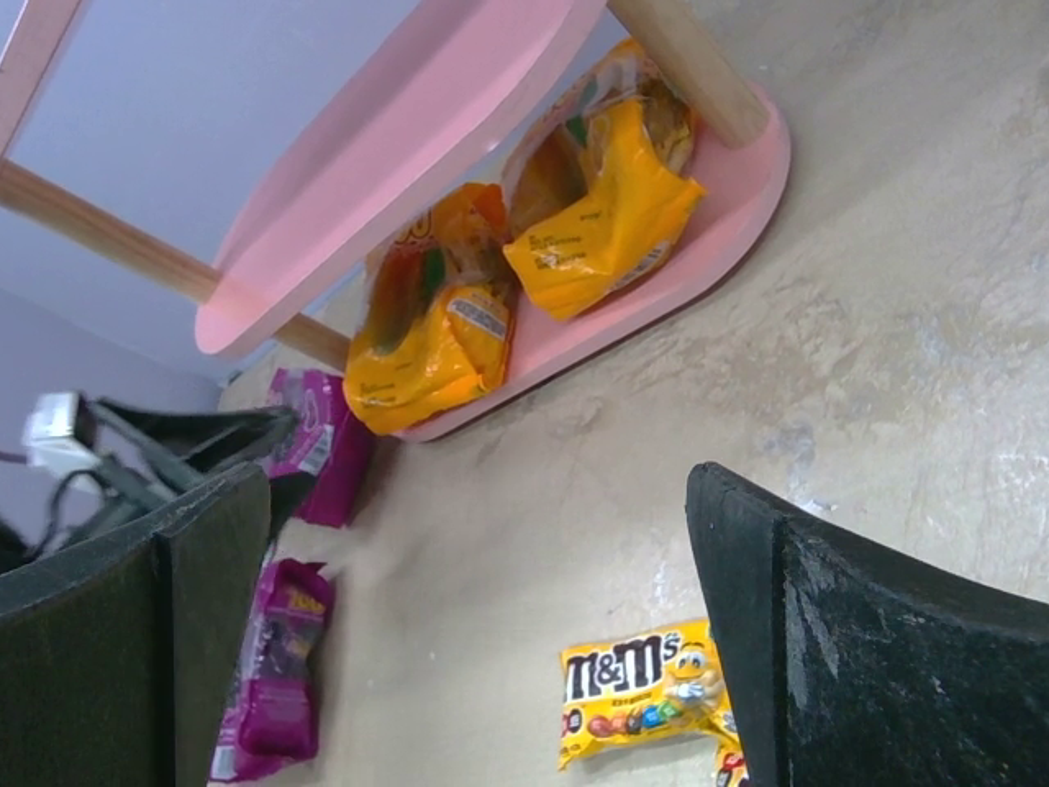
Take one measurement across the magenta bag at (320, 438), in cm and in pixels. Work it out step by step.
True size ≈ 13.0 cm
Edges: (315, 524), (325, 373)
Size in pixels = √((325 − 315)² + (524 − 373)²) = 151 px
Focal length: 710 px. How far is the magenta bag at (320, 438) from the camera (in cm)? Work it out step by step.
Distance = focal length × true size ÷ size in pixels = 710 × 13.0 ÷ 151 = 61.1 cm
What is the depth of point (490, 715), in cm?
43.7
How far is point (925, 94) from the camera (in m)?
0.385
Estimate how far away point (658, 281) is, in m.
0.435
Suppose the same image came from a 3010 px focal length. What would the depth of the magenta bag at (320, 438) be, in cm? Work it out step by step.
Distance = focal length × true size ÷ size in pixels = 3010 × 13.0 ÷ 151 = 259.1 cm
